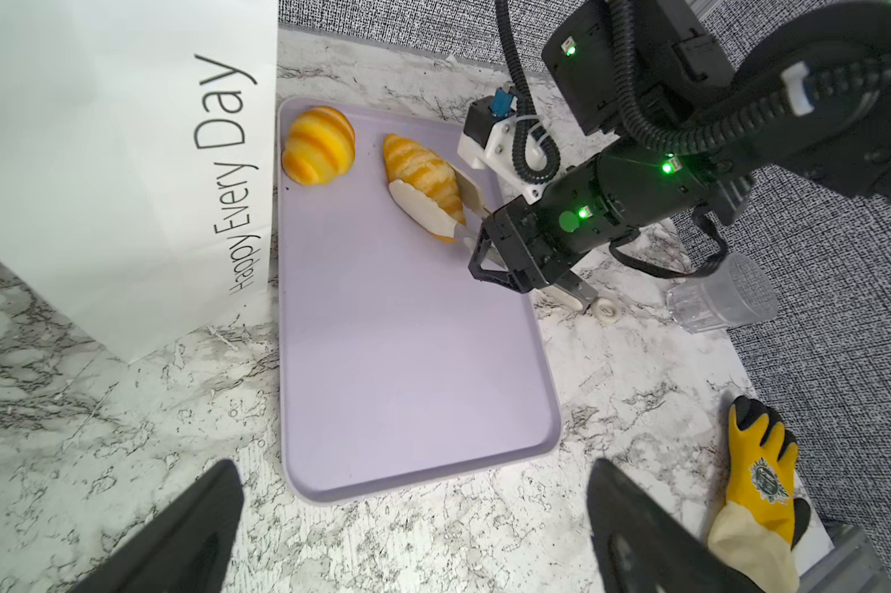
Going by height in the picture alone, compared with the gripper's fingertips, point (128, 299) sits higher.
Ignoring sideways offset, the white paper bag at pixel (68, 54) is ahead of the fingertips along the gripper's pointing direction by 60 millimeters.
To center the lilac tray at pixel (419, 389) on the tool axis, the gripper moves 11 millimeters right and 162 millimeters down.
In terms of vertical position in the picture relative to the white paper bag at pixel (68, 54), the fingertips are further down.
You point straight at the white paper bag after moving 96 millimeters left and 90 millimeters up.
